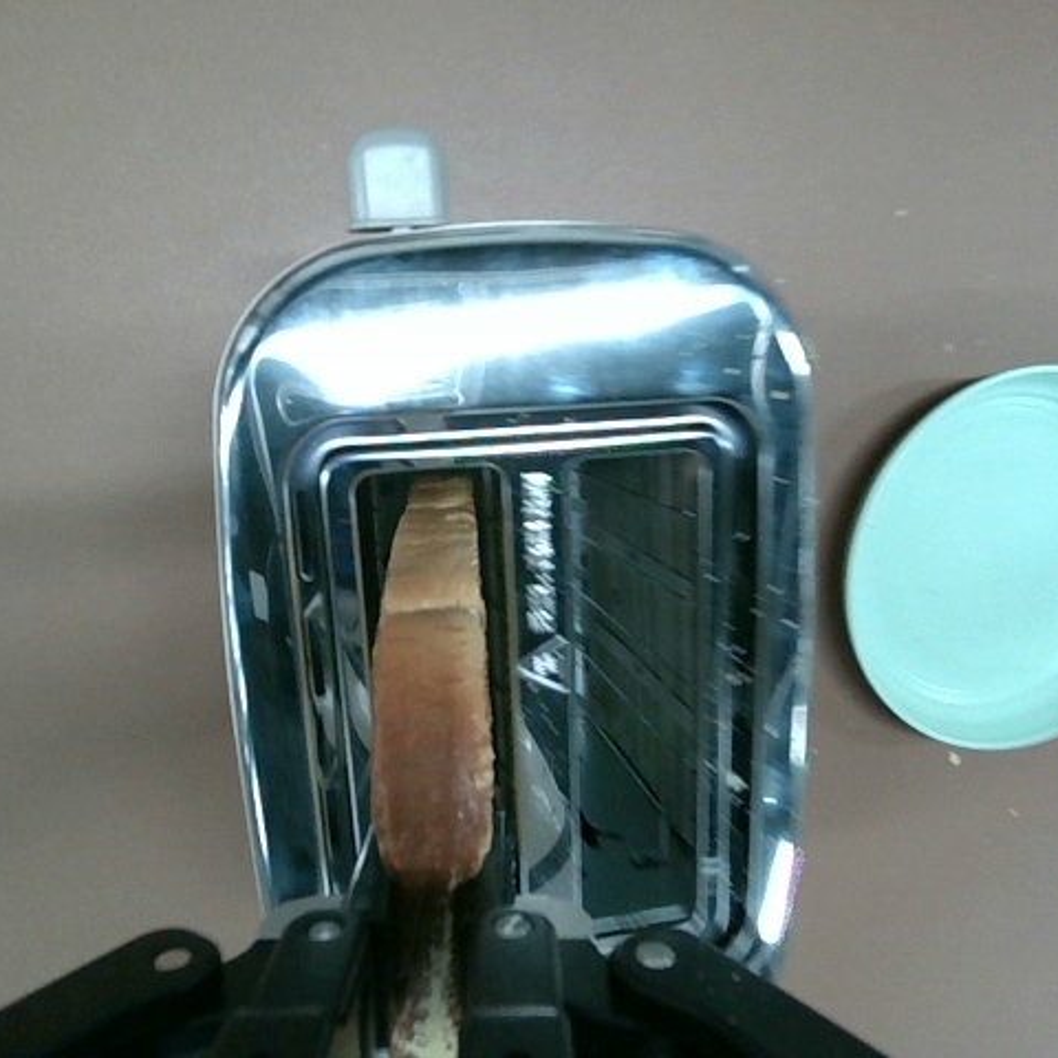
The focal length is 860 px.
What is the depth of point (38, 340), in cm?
34.8
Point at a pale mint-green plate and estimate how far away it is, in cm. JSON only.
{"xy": [1021, 552], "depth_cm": 44.8}
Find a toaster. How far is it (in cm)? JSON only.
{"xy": [609, 375], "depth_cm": 20.4}
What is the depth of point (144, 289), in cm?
35.1
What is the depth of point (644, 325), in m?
0.204
